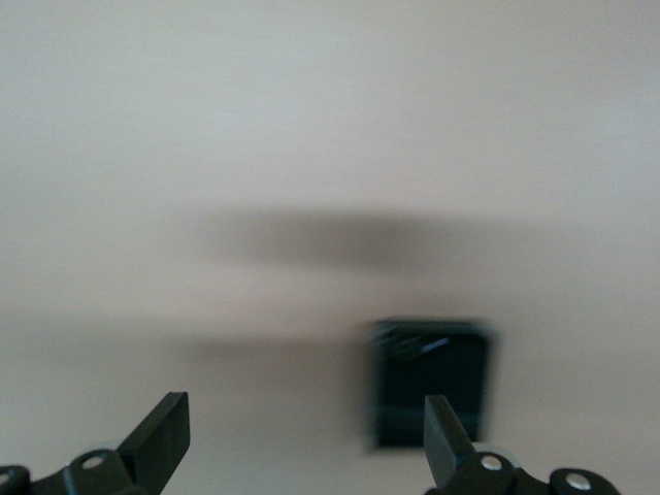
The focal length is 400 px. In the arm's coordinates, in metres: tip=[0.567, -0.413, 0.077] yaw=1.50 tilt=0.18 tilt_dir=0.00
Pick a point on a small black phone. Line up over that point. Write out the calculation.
Small black phone: at (431, 384)
Where the gripper would land: (314, 319)
Offset right in the picture ≈ 0.068 m
Offset up in the picture ≈ -0.033 m
Picture right, in the arm's axes = (cos(yaw), sin(yaw)) = (cos(1.50), sin(1.50)) = (0.071, 0.997)
Picture up, in the arm's axes = (-sin(yaw), cos(yaw)) = (-0.997, 0.071)
Move = offset right * picture right + offset up * picture up = 0.068 * (0.071, 0.997) + (-0.033) * (-0.997, 0.071) = (0.038, 0.065) m
New position = tip + move = (0.567, -0.413) + (0.038, 0.065) = (0.605, -0.348) m
Distance to move = sqrt(0.038^2 + 0.065^2) = 0.075 m
Lined up before the move (within 0.02 m)? 0.075 >= 0.02, so no
